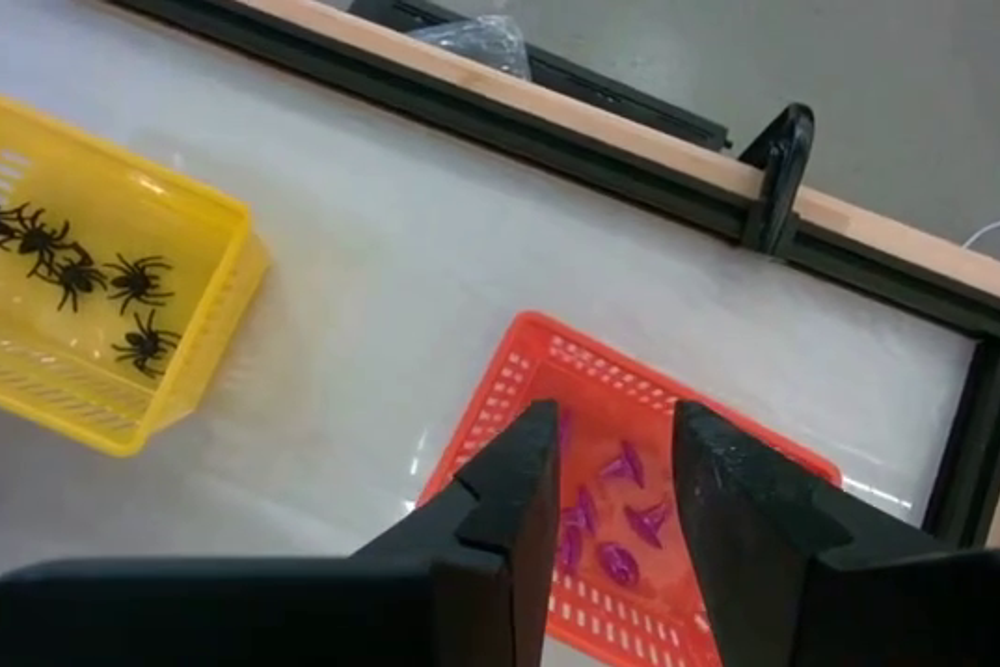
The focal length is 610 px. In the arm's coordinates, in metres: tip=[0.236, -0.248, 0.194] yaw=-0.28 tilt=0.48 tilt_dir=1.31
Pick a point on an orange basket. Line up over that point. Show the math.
Orange basket: pixel (635, 623)
Going straight down, the gripper lands at: (598, 419)
Gap right in the picture ≈ 0.016 m
Gap up in the picture ≈ -0.093 m
Picture right, in the arm's axes = (cos(yaw), sin(yaw)) = (cos(-0.28), sin(-0.28)) = (0.961, -0.276)
Picture up, in the arm's axes = (-sin(yaw), cos(yaw)) = (0.276, 0.961)
Move = gap right · picture right + gap up · picture up = 0.016 · (0.961, -0.276) + (-0.093) · (0.276, 0.961) = (-0.010, -0.094) m
Goal = tip + move = (0.236, -0.248) + (-0.010, -0.094) = (0.226, -0.342) m
Distance to move = √((-0.010)² + (-0.094)²) = 0.095 m
Lined up before the move (within 0.02 m)? 0.095 ≥ 0.02, so no
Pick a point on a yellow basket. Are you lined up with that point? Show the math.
Yellow basket: pixel (60, 375)
Going straight down, the gripper lands at: (598, 419)
Gap right in the picture ≈ -0.247 m
Gap up in the picture ≈ 0.020 m
Picture right, in the arm's axes = (cos(yaw), sin(yaw)) = (cos(-0.28), sin(-0.28)) = (0.961, -0.276)
Picture up, in the arm's axes = (-sin(yaw), cos(yaw)) = (0.276, 0.961)
Move = gap right · picture right + gap up · picture up = -0.247 · (0.961, -0.276) + 0.020 · (0.276, 0.961) = (-0.232, 0.087) m
Goal = tip + move = (0.236, -0.248) + (-0.232, 0.087) = (0.004, -0.161) m
Distance to move = √((-0.232)² + 0.087²) = 0.248 m
Lined up (within 0.02 m)? 0.248 ≥ 0.02, so no
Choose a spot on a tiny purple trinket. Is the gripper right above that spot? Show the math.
Tiny purple trinket: pixel (619, 561)
Going straight down, the gripper lands at: (598, 419)
Gap right in the picture ≈ 0.009 m
Gap up in the picture ≈ -0.069 m
Picture right, in the arm's axes = (cos(yaw), sin(yaw)) = (cos(-0.28), sin(-0.28)) = (0.961, -0.276)
Picture up, in the arm's axes = (-sin(yaw), cos(yaw)) = (0.276, 0.961)
Move = gap right · picture right + gap up · picture up = 0.009 · (0.961, -0.276) + (-0.069) · (0.276, 0.961) = (-0.010, -0.069) m
Goal = tip + move = (0.236, -0.248) + (-0.010, -0.069) = (0.226, -0.317) m
Distance to move = √((-0.010)² + (-0.069)²) = 0.070 m
Lined up (within 0.02 m)? 0.070 ≥ 0.02, so no
